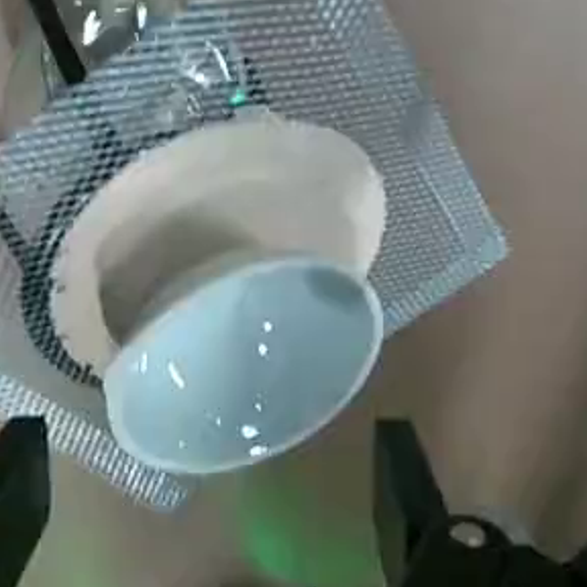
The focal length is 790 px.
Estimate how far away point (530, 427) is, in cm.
60.6
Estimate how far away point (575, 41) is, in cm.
38.2
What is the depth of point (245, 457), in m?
0.20
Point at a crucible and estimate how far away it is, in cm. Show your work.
Pixel: (237, 353)
Opposite edges: (110, 426), (380, 306)
Apparent size = sqrt((380 - 110)^2 + (426 - 306)^2) = 295 px
Actual size ≈ 6.6 cm
Depth = focal length * actual size / apparent size = 790 * 6.6 / 295 = 17.7 cm
